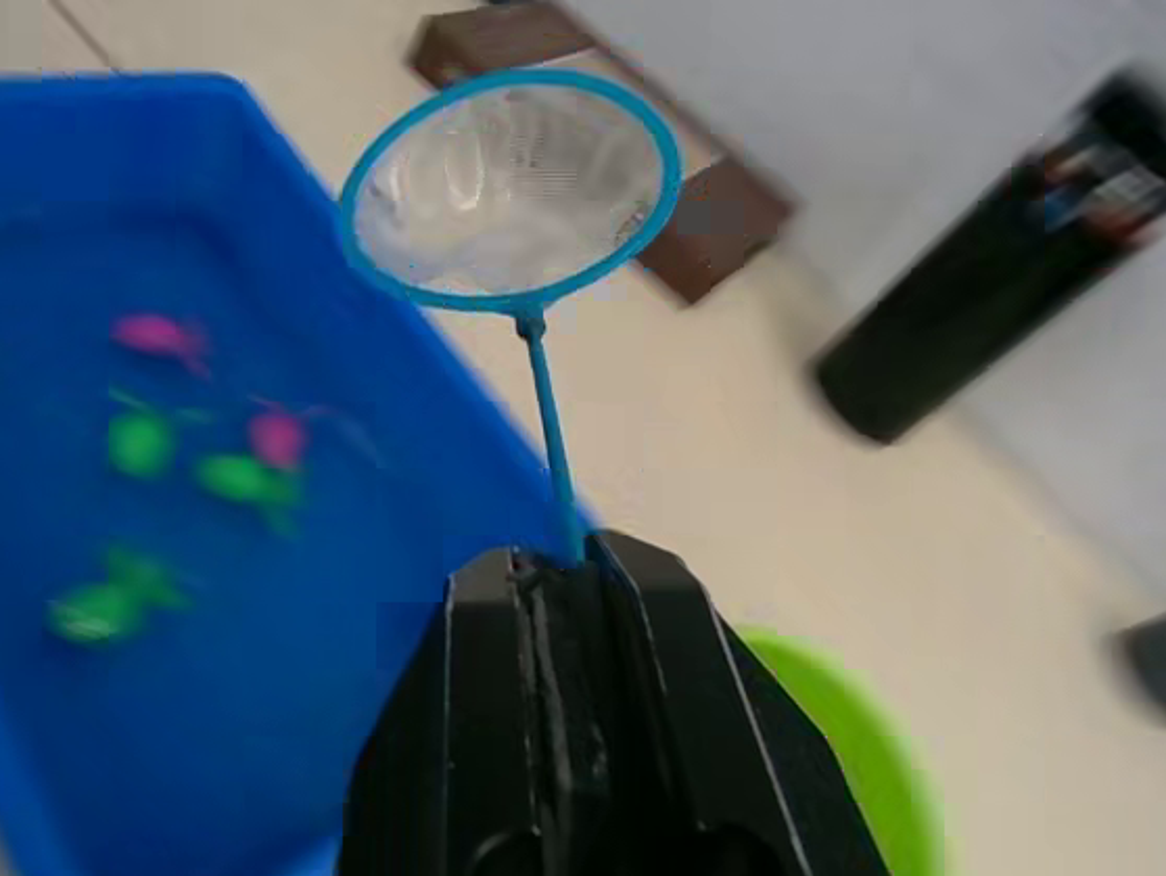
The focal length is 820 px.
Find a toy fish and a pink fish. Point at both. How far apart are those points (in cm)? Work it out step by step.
Toy fish: pixel (239, 479), depth ≈ 28.5 cm
Pink fish: pixel (145, 333), depth ≈ 30.5 cm
Offset across the image ≈ 6.9 cm
Depth offset = 30.5 - 28.5 = 2.0 cm
Total distance = sqrt(offset across the image^2 + depth offset^2) = sqrt(6.9^2 + 2.0^2) = 7.2 cm
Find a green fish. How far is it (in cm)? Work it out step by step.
Position in the image: (107, 611)
Opposite edges: (75, 642), (159, 567)
Apparent size = sqrt((159 - 75)^2 + (642 - 567)^2) = 113 px
Actual size ≈ 3.3 cm
Distance from the camera = focal length * actual size / apparent size = 820 * 3.3 / 113 = 23.9 cm
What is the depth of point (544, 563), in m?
0.088
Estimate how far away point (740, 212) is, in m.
0.555
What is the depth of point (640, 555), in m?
0.084
